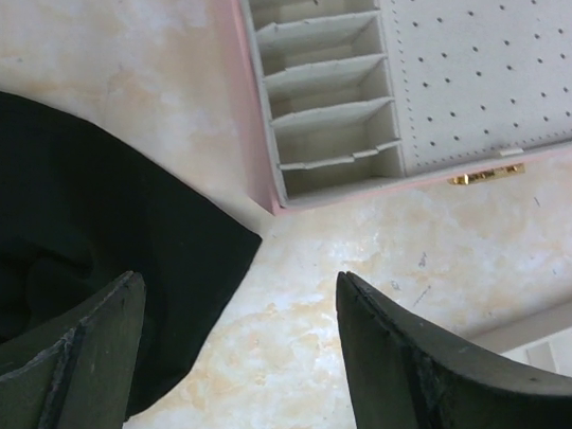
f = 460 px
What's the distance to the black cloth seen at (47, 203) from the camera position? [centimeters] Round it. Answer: I'd say 23 centimeters.
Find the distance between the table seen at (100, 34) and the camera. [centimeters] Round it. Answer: Maybe 26 centimeters.
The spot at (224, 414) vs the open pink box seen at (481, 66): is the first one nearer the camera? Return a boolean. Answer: False
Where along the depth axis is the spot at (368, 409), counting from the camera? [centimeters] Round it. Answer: I'd say 11 centimeters.
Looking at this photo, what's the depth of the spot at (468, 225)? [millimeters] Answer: The depth is 328 millimeters.
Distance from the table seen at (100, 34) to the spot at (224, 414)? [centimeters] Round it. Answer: Best guess: 26 centimeters.
